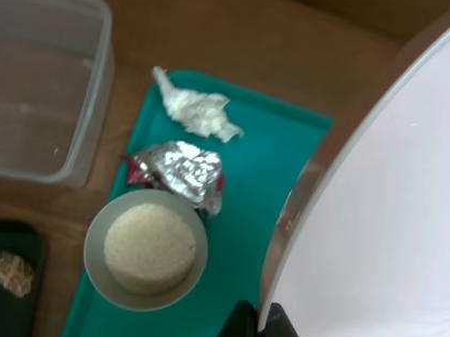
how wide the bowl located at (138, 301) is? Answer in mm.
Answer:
The real width of the bowl located at (138, 301) is roughly 121mm.
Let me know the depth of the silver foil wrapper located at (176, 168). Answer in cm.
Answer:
The silver foil wrapper located at (176, 168) has a depth from the camera of 38.6cm.
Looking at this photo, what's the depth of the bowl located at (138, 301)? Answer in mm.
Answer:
The bowl located at (138, 301) sits 360mm from the camera.
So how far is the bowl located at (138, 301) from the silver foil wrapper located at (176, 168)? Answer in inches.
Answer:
Measured in 3D, the distance from the bowl located at (138, 301) to the silver foil wrapper located at (176, 168) is 5.7in.
